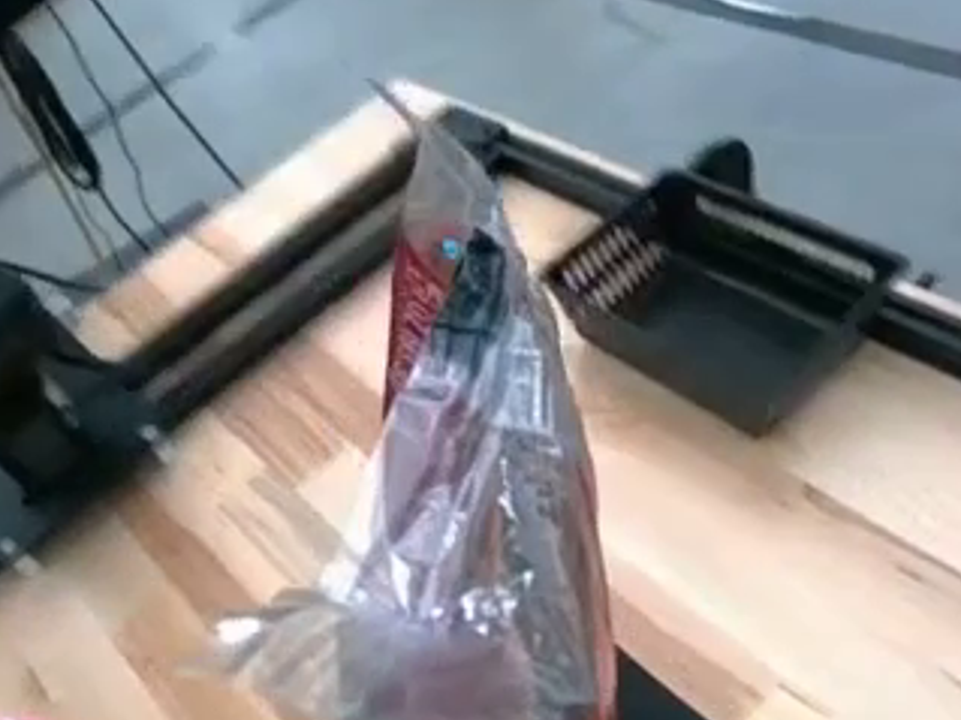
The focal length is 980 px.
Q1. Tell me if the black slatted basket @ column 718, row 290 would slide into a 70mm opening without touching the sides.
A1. Nope

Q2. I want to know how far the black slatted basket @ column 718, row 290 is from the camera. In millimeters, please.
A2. About 570mm

